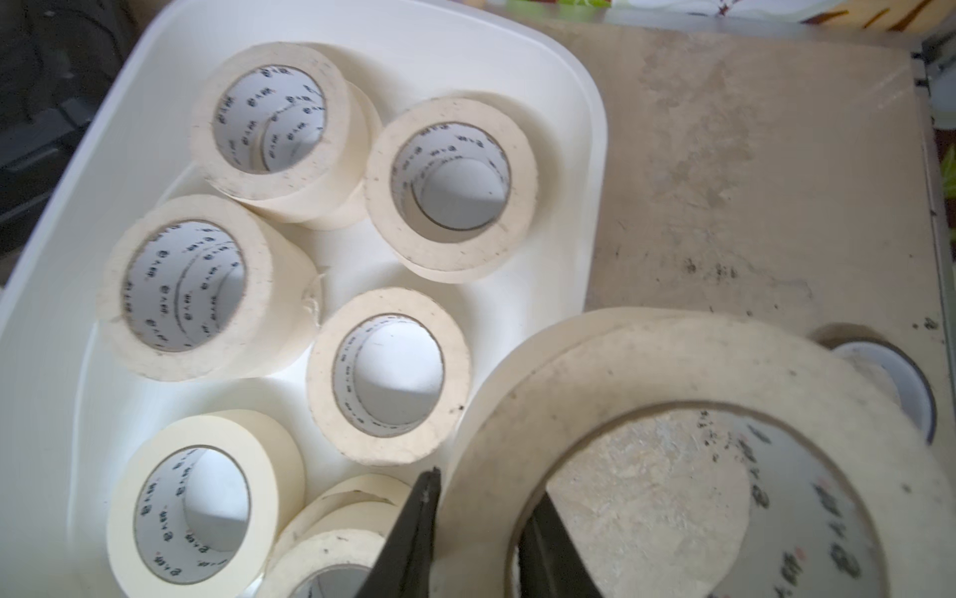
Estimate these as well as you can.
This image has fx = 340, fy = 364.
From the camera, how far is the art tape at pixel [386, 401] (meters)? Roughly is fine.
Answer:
Roughly 0.27 m from the viewpoint.
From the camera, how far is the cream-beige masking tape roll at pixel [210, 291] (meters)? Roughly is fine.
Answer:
Roughly 0.28 m from the viewpoint.
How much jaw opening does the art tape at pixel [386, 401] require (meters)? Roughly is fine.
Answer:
My estimate is 0.12 m.
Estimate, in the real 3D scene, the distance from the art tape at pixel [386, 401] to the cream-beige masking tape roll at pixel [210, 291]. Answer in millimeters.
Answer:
They're about 172 mm apart.
